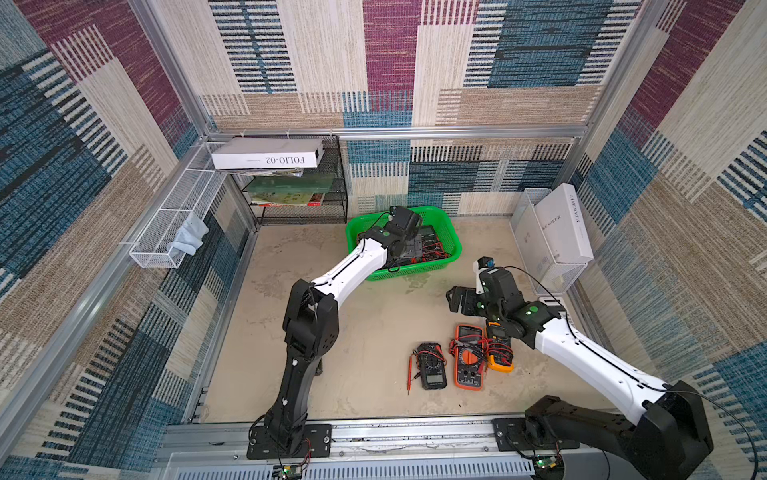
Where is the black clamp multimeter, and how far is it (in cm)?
(431, 356), 83.9 cm
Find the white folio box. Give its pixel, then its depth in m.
(232, 151), 0.849 m
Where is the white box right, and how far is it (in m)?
(561, 213), 0.962 m
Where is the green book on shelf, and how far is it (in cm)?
(263, 185), 98.3 cm
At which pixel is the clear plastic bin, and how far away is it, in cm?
(547, 276), 95.0 cm
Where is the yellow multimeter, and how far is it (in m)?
(500, 352), 0.842 m
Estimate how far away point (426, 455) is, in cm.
74.1
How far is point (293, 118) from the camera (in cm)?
92.8
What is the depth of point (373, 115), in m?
0.932
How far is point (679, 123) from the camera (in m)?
0.678
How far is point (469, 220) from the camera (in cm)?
124.0
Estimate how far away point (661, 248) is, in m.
0.734
